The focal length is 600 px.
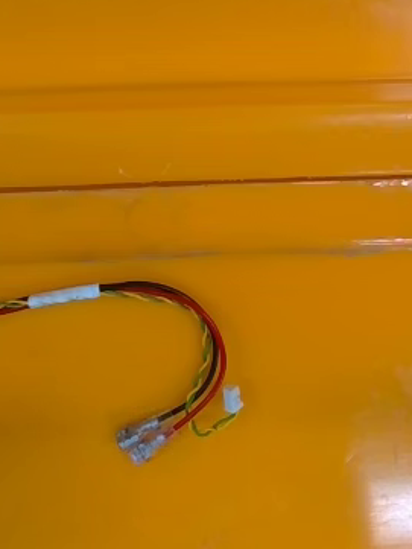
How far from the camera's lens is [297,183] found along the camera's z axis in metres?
0.130

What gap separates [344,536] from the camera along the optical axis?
23.4 centimetres

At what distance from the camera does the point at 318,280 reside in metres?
0.203

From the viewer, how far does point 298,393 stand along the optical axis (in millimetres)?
215

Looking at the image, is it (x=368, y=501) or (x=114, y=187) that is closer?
(x=114, y=187)

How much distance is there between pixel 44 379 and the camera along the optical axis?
20.7cm

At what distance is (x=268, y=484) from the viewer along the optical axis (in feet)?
0.738

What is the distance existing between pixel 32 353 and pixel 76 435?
1.39 inches

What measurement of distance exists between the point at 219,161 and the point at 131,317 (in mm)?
89

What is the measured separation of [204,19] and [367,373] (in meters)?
0.129

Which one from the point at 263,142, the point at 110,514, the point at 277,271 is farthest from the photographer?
the point at 110,514

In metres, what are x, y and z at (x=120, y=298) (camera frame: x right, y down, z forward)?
(-0.029, 0.008, 0.201)

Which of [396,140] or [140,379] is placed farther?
[140,379]

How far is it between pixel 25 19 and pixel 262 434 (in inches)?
6.20

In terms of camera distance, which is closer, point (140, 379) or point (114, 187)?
point (114, 187)

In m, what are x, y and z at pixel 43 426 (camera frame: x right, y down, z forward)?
(-0.059, 0.055, 0.212)

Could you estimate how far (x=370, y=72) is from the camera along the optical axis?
0.186 m

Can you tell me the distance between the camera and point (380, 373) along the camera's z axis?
21.5 cm

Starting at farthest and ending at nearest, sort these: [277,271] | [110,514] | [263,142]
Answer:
[110,514]
[277,271]
[263,142]

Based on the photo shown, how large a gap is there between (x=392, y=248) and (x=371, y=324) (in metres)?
0.078

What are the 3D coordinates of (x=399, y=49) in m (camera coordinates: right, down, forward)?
(0.058, -0.067, 0.185)

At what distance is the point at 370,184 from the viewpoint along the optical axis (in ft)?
0.430
